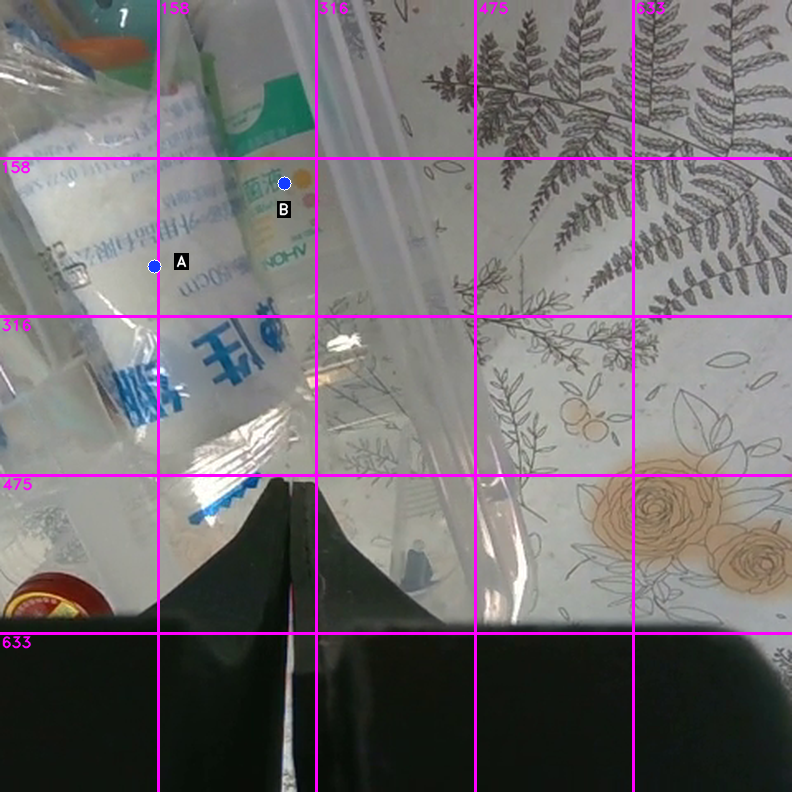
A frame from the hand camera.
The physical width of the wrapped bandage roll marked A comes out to 2.6 cm.
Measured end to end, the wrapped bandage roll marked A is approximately 5.0 cm.
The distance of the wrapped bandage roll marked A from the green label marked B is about 8.7 cm.
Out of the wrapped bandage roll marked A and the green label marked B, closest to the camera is the wrapped bandage roll.
